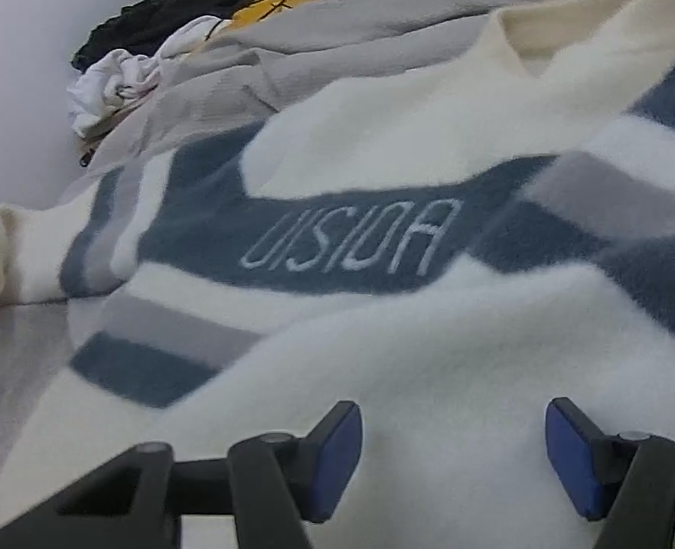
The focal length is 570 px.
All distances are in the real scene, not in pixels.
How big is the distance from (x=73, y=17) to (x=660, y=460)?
1449mm

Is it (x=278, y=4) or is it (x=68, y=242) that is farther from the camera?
(x=278, y=4)

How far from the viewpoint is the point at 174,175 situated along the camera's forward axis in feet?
1.554

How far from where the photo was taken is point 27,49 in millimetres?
1093

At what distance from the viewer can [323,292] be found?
0.266m

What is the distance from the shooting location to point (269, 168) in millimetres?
412

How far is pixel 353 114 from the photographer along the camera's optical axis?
40.6 centimetres

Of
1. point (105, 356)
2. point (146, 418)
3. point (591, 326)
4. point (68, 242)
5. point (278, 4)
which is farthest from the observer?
point (278, 4)

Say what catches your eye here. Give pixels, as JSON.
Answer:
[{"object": "white sweater", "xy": [522, 295]}]

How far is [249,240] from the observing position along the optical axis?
343 millimetres

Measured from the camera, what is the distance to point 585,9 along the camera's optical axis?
0.354 m

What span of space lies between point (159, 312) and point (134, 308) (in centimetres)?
3.0

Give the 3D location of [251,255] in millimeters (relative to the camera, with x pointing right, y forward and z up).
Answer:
(-51, 327, 11)

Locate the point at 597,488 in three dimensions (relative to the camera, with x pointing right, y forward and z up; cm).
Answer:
(4.3, 8.3, -3.7)

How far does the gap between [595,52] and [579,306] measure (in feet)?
0.763

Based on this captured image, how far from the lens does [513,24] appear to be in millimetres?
398

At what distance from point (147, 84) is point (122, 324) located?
0.826 meters

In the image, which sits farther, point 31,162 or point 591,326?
point 31,162
